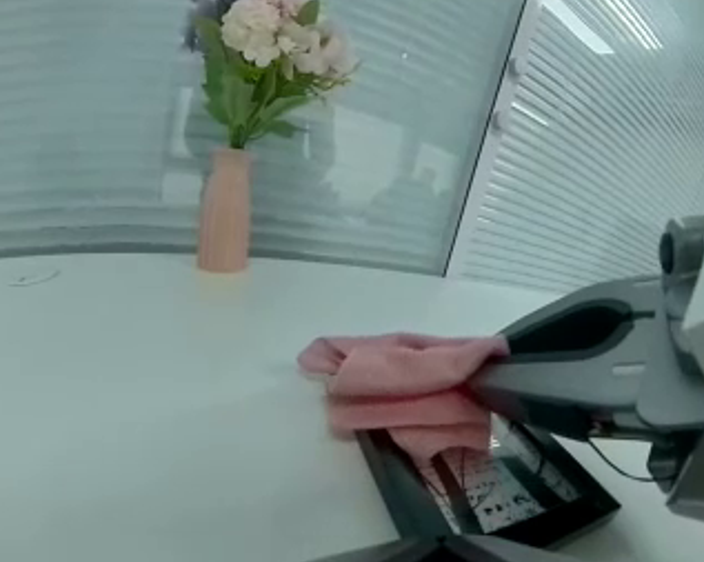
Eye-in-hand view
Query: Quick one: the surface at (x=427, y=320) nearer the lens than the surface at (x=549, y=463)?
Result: no
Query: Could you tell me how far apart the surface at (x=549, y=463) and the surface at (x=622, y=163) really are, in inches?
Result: Measured point to point, the surface at (x=549, y=463) and the surface at (x=622, y=163) are 31.2 in apart.
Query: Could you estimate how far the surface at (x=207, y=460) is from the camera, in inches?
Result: The surface at (x=207, y=460) is at a depth of 5.4 in.
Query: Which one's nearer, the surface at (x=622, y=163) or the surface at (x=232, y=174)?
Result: Comparing how far the surface at (x=622, y=163) and the surface at (x=232, y=174) are from the camera, the nearer is the surface at (x=232, y=174).
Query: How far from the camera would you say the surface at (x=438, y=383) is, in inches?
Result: From the lens, the surface at (x=438, y=383) is about 6.0 in away.
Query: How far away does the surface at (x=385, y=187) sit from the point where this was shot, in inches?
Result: Along the camera's viewing axis, the surface at (x=385, y=187) is 19.9 in out.
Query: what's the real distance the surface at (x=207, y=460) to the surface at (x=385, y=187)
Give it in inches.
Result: The straight-line distance between the surface at (x=207, y=460) and the surface at (x=385, y=187) is 17.5 in.
